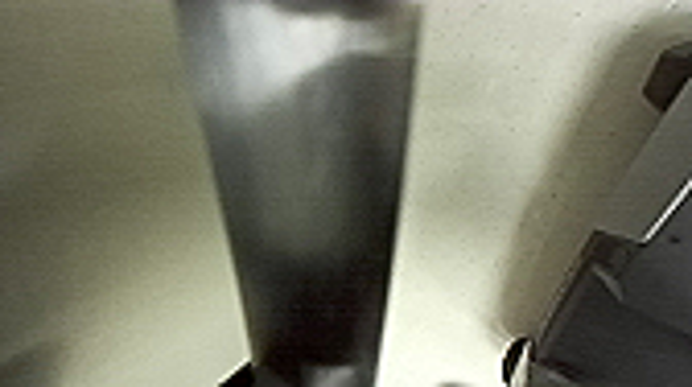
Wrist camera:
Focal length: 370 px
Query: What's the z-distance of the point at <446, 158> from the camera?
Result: 679 millimetres
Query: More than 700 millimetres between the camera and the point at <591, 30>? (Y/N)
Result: N
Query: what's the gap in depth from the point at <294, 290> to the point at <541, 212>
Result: 590 millimetres
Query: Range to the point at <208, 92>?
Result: 61 millimetres
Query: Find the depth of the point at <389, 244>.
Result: 69 millimetres
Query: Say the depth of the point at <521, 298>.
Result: 743 millimetres
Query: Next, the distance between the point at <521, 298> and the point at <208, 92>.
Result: 810 millimetres
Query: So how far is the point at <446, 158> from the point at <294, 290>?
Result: 647 millimetres
